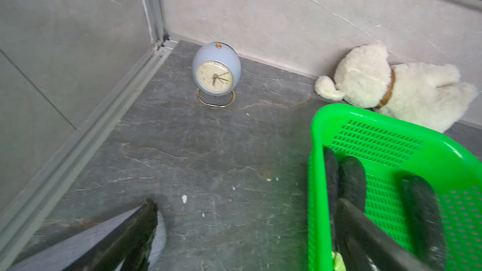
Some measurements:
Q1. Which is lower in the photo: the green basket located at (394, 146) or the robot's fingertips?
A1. the robot's fingertips

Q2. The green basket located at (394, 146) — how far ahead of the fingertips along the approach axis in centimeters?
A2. 18.2

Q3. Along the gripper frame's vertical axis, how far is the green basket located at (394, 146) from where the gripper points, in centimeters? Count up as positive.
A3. -9.9

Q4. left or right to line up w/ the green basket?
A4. right

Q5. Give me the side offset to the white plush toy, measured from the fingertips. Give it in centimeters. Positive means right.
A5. 33.5

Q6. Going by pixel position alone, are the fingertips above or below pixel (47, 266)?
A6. above

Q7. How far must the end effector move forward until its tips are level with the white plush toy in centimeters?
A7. 27.0

